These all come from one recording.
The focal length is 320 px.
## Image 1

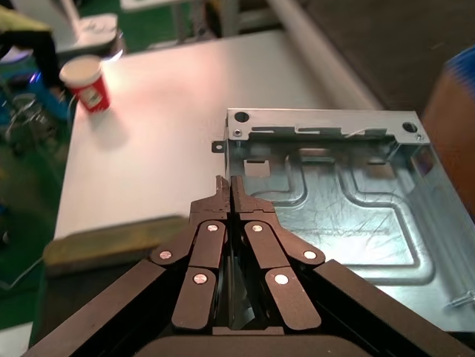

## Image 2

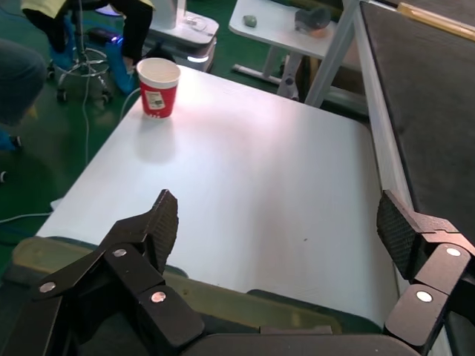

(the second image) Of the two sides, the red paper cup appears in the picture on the left.
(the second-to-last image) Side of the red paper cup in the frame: left.
